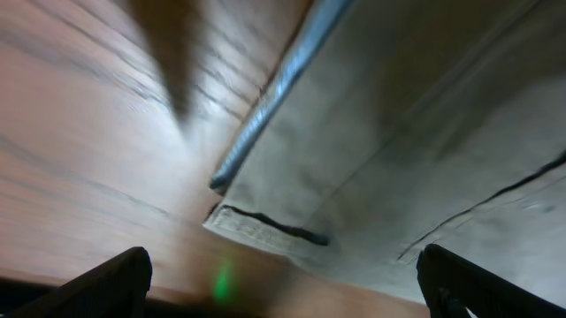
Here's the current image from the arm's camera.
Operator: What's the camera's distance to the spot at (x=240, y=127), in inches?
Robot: Looks like 4.3 in.
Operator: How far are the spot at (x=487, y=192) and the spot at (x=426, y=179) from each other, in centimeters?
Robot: 3.9 cm
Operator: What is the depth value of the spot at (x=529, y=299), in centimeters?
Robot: Estimated at 6.3 cm.
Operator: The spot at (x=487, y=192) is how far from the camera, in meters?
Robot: I'd estimate 0.147 m.
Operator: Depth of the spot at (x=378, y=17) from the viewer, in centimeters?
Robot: Approximately 8.1 cm.
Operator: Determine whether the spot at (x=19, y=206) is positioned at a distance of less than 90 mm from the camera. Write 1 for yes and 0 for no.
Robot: 0
